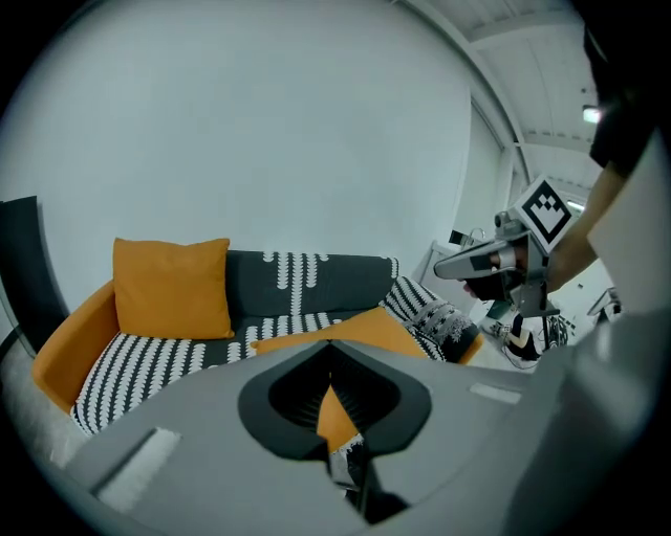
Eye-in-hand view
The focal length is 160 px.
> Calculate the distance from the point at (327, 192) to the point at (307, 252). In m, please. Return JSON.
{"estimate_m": 0.313}
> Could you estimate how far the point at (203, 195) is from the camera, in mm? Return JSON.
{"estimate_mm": 513}
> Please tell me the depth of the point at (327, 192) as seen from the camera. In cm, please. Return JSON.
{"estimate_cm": 70.7}
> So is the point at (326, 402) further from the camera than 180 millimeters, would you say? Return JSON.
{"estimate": true}
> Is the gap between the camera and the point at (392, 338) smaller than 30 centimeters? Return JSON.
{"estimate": false}
